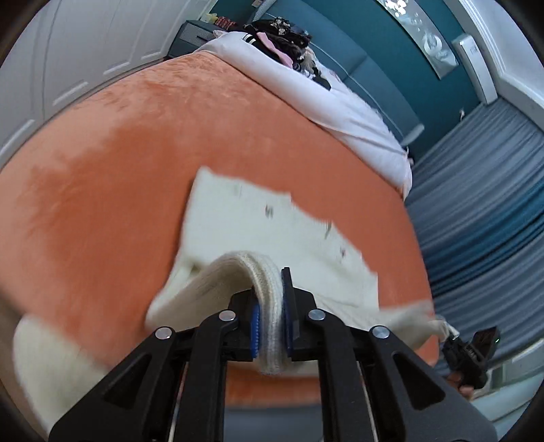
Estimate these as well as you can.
Range to the spot at (x=192, y=172), in millimeters? Roughly is fine.
338mm.
Range to the spot at (x=369, y=69), in millimeters? Roughly is fine.
1246mm.
Range to the spot at (x=169, y=216), in millimeters? Roughly is fine.
272mm.
Range to the spot at (x=231, y=92), in millimeters? Roughly is fine.
570mm.
Range to the spot at (x=220, y=237), in millimeters? Roughly is fine.
307mm.
Range to the spot at (x=245, y=111), in millimeters? Roughly is fine.
561mm.
If I drew a straight line from the spot at (x=369, y=69) to the spot at (x=169, y=216), how long would it be, in millimeters? Roughly is fine.
1837mm.
In this picture, how far from the camera is the spot at (x=352, y=233), in millimeters? Roughly is fine.
586mm.
